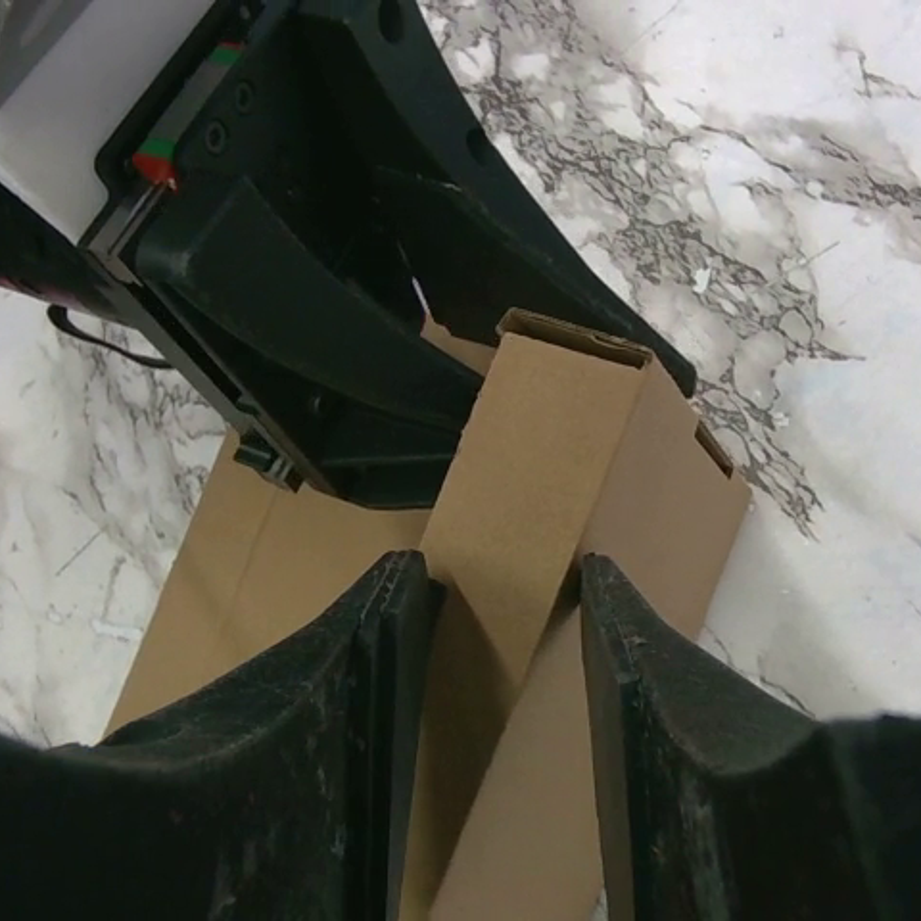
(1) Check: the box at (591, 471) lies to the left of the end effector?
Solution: No
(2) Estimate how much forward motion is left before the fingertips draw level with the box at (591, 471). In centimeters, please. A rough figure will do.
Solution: 1 cm from the fingertips.
